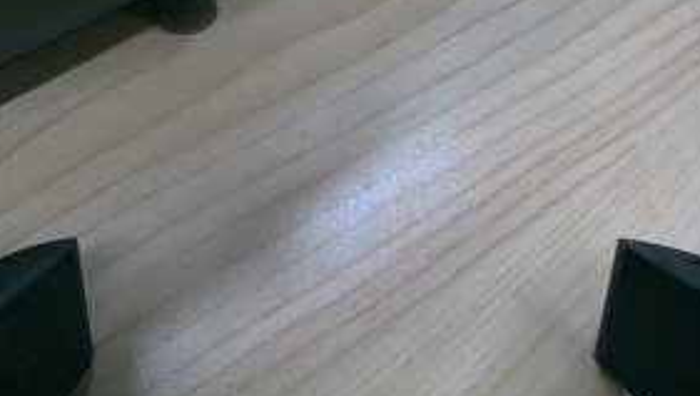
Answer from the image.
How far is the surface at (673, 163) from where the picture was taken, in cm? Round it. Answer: 9
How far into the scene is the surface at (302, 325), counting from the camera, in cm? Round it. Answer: 7
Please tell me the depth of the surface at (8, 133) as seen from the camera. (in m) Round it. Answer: 0.08
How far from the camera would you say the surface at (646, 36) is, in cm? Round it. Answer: 10
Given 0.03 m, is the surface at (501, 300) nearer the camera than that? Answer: No
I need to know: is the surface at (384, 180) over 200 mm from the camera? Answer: No
